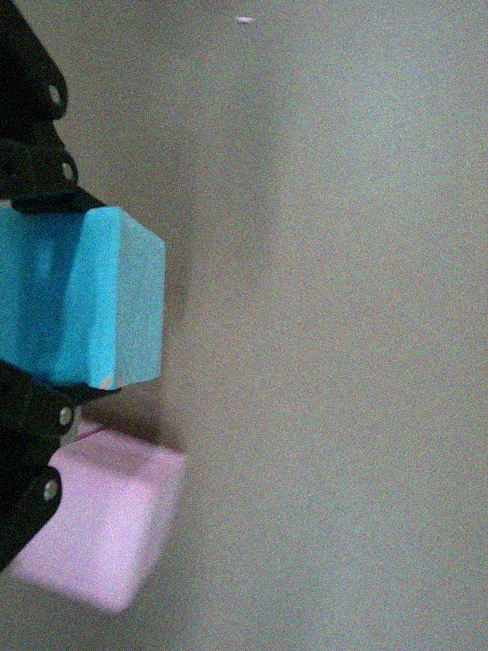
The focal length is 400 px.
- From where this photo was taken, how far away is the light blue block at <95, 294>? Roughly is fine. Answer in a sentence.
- The estimated depth of the light blue block at <95, 294> from the camera is 12 cm.
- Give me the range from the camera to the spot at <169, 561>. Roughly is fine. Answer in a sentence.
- The distance from the camera to the spot at <169, 561> comes out to 24 cm.
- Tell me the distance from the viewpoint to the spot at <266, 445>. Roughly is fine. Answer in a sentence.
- From the lens, the spot at <266, 445> is about 24 cm away.
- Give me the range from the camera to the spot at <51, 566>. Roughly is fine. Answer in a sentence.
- Judging by eye, the spot at <51, 566> is 19 cm from the camera.
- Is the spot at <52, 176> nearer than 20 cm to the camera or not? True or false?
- true
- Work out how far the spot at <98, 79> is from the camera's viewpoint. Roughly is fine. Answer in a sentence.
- In this image, the depth of the spot at <98, 79> is roughly 28 cm.
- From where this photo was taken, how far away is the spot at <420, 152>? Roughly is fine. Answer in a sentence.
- Looking through the camera, the spot at <420, 152> is about 24 cm away.
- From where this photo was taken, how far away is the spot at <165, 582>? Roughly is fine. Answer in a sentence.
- The z-distance from the camera to the spot at <165, 582> is 24 cm.
